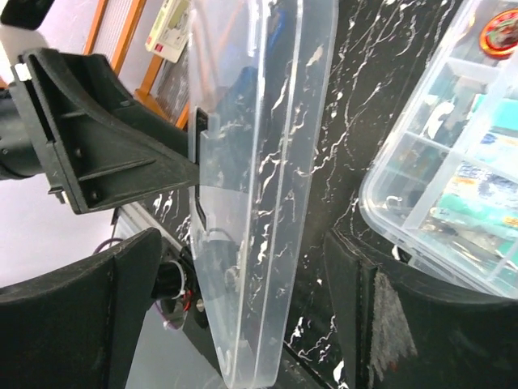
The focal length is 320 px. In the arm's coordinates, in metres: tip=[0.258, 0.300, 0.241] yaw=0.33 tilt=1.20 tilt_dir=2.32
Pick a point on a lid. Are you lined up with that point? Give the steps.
Lid: pixel (261, 53)
Going straight down, the gripper lands at: (413, 238)
Offset right in the image ≈ 0.039 m, ignoring height (the point only appears left of the landing spot because of the viewpoint)
Offset up in the image ≈ 0.062 m
Image right, in the arm's axes = (cos(yaw), sin(yaw)) = (cos(0.33), sin(0.33)) = (0.946, 0.324)
Image up, in the arm's axes = (-sin(yaw), cos(yaw)) = (-0.324, 0.946)
Move = offset right × image right + offset up × image up = 0.039 × (0.946, 0.324) + 0.062 × (-0.324, 0.946) = (0.017, 0.071) m
Goal = tip + move = (0.258, 0.300) + (0.017, 0.071) = (0.275, 0.371) m
Distance to move = √(0.017² + 0.071²) = 0.073 m
Lined up (within 0.02 m)? 0.073 ≥ 0.02, so no
